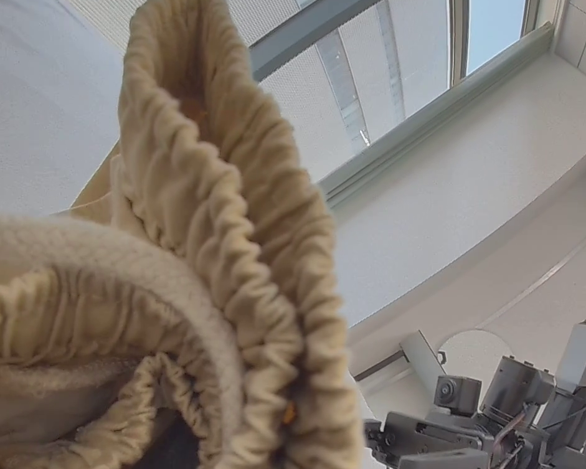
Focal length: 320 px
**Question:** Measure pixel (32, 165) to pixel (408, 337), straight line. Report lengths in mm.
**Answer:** 2589 millimetres

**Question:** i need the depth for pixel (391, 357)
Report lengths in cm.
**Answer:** 245.7 centimetres

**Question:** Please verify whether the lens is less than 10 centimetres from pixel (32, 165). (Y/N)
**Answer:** N

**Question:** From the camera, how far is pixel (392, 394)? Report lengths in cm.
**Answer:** 242.5 centimetres

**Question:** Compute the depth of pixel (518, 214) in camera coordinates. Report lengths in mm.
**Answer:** 1866 millimetres

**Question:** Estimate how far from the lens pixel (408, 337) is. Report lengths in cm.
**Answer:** 240.2 centimetres

